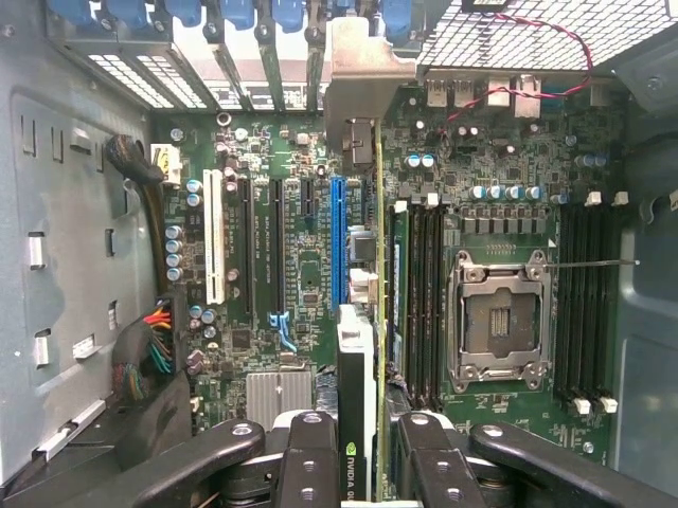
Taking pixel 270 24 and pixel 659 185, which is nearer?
pixel 270 24

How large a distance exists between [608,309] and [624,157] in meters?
0.110

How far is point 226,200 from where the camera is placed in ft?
0.904

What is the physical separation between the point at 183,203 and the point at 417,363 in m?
0.194

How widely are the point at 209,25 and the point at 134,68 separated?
0.050 m

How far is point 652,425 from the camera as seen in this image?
27.9 centimetres

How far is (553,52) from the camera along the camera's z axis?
226 mm

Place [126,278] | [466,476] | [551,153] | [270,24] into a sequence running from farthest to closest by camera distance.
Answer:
[551,153], [126,278], [270,24], [466,476]

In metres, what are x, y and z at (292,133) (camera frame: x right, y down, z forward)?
(-0.030, -0.083, 0.278)

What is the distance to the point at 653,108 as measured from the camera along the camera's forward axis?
241 mm

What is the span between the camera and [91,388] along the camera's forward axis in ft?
0.640

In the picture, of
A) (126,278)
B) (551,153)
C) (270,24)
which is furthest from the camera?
(551,153)

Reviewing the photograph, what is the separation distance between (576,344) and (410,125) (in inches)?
7.84

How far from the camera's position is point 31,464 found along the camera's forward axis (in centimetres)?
15.0

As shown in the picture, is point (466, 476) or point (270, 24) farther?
point (270, 24)

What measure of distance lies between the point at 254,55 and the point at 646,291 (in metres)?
0.292

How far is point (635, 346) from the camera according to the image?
292mm

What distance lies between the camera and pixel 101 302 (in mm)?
207

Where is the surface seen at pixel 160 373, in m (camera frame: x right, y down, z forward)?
(-0.108, 0.069, 0.251)

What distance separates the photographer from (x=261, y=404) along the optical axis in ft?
0.940

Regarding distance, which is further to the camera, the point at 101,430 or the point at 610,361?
the point at 610,361

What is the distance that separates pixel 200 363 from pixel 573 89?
27.2 centimetres

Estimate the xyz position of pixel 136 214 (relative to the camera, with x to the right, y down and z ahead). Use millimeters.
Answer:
(-121, -27, 249)
